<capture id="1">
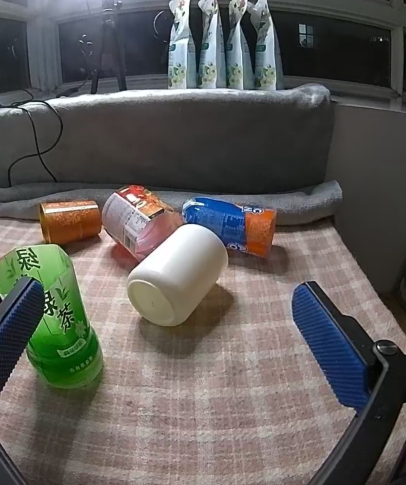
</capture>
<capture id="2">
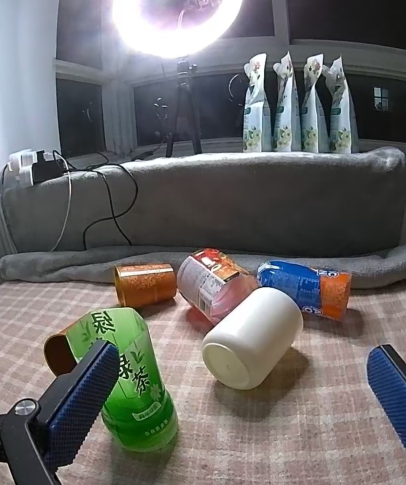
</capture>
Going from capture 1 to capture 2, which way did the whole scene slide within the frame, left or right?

Right.

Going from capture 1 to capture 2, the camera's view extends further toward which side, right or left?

Left.

